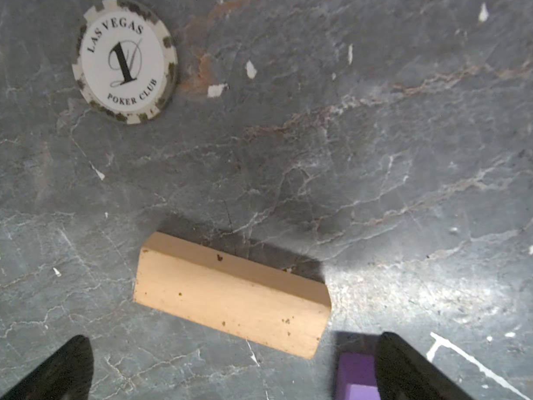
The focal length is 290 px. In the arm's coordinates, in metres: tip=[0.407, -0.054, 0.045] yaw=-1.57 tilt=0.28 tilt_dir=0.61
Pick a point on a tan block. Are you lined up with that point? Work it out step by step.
Tan block: at (231, 295)
Going straight down, the gripper lands at: (239, 313)
Offset right in the picture ≈ -0.003 m
Offset up in the picture ≈ 0.007 m
Picture right, in the arm's axes = (cos(yaw), sin(yaw)) = (cos(-1.57), sin(-1.57)) = (0.001, -1.000)
Picture up, in the arm's axes = (-sin(yaw), cos(yaw)) = (1.000, 0.001)
Move = offset right × picture right + offset up × picture up = -0.003 × (0.001, -1.000) + 0.007 × (1.000, 0.001) = (0.007, 0.003) m
New position = tip + move = (0.407, -0.054) + (0.007, 0.003) = (0.414, -0.051) m
Length of the move = √(0.007² + 0.003²) = 0.008 m
Lined up (within 0.02 m)? 0.008 < 0.02, so yes
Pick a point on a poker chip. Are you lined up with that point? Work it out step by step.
Poker chip: at (126, 62)
Going straight down, the gripper lands at: (239, 313)
Offset right in the picture ≈ -0.042 m
Offset up in the picture ≈ 0.088 m
Picture right, in the arm's axes = (cos(yaw), sin(yaw)) = (cos(-1.57), sin(-1.57)) = (0.001, -1.000)
Picture up, in the arm's axes = (-sin(yaw), cos(yaw)) = (1.000, 0.001)
Move = offset right × picture right + offset up × picture up = -0.042 × (0.001, -1.000) + 0.088 × (1.000, 0.001) = (0.088, 0.042) m
New position = tip + move = (0.407, -0.054) + (0.088, 0.042) = (0.495, -0.012) m
Length of the move = √(0.088² + 0.042²) = 0.098 m
Lined up (within 0.02 m)? 0.098 ≥ 0.02, so no
